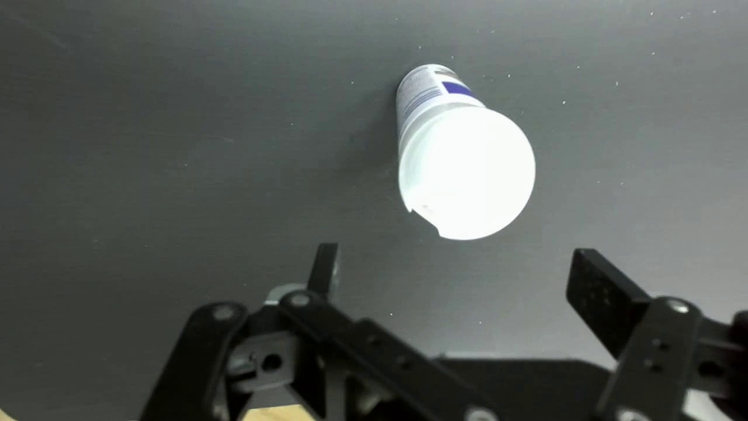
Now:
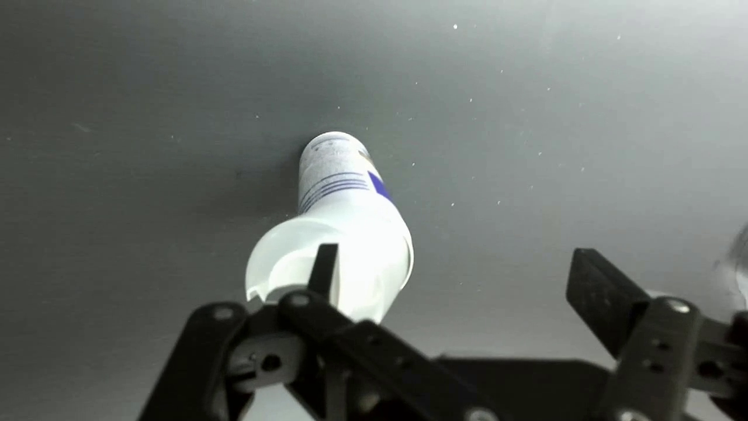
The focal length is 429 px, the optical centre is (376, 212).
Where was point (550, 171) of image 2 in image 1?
[671, 26]
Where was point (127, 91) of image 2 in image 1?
[248, 97]
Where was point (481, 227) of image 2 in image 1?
[604, 115]
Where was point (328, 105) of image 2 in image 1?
[408, 46]
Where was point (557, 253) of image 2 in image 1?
[709, 116]
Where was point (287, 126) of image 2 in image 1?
[378, 79]
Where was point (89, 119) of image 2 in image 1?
[230, 130]
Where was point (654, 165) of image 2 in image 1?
out of view
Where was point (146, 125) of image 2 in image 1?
[270, 120]
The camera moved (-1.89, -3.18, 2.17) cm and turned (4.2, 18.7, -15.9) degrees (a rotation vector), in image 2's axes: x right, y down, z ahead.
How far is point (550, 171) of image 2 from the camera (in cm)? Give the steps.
Same point in image 1: (671, 26)
Lens distortion: small
Without the rotation = (671, 26) rotated by (-4.2, -18.7, 15.9) degrees = (522, 142)
Shift in y = 142 − 171 = -29 px
Pixels from centre = 142 − 212 = -70 px
Depth = (focal length × move down − pixels from centre × move ahead) / shift = (429 × (-3.18) − (-70) × 2.17) / (-29) = (-1364.22 − (-151.9)) / (-29) = -1212.32 / (-29) = 41.8 cm
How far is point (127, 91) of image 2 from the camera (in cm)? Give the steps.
Same point in image 1: (248, 97)
Lens distortion: small
Without the rotation = (248, 97) rotated by (-4.2, -18.7, 15.9) degrees = (120, 59)
Shift in y = 59 − 91 = -32 px
Pixels from centre = 59 − 212 = -153 px
Depth = (focal length × move down − pixels from centre × move ahead) / shift = (429 × (-3.18) − (-153) × 2.17) / (-32) = (-1364.22 − (-332.01)) / (-32) = -1032.21 / (-32) = 32.3 cm
